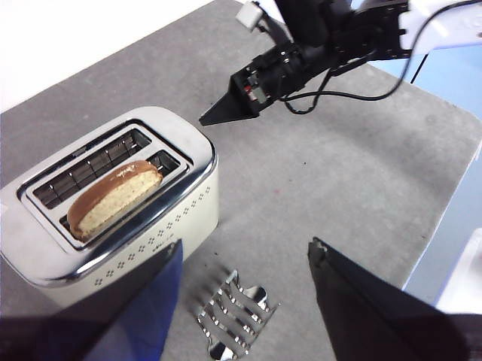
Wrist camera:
The z-distance from the camera to the bread at (119, 189) is 0.336 m.
Tip to tip, the bread at (119, 189) measures about 0.097 m.
